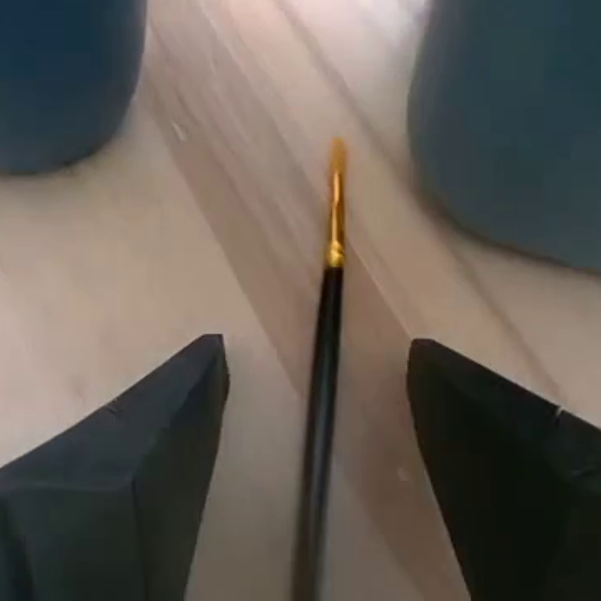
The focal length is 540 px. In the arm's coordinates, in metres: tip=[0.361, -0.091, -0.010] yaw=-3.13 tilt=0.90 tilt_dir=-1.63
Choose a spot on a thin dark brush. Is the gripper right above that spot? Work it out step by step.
Thin dark brush: pixel (324, 361)
Where the gripper would land: (325, 394)
Gap right in the image ~ 0.000 m
Gap up in the image ~ 0.006 m
Image right, in the arm's axes = (cos(yaw), sin(yaw)) = (cos(-3.13), sin(-3.13)) = (-1.000, -0.012)
Image up, in the arm's axes = (-sin(yaw), cos(yaw)) = (0.012, -1.000)
Move = gap right * image right + gap up * image up = 0.000 * (-1.000, -0.012) + 0.006 * (0.012, -1.000) = (0.000, -0.006) m
New position = tip + move = (0.361, -0.091) + (0.000, -0.006) = (0.361, -0.097) m
Length of the move = sqrt(0.000**2 + (-0.006)**2) = 0.006 m
Lined up (within 0.02 m)? 0.006 < 0.02, so yes
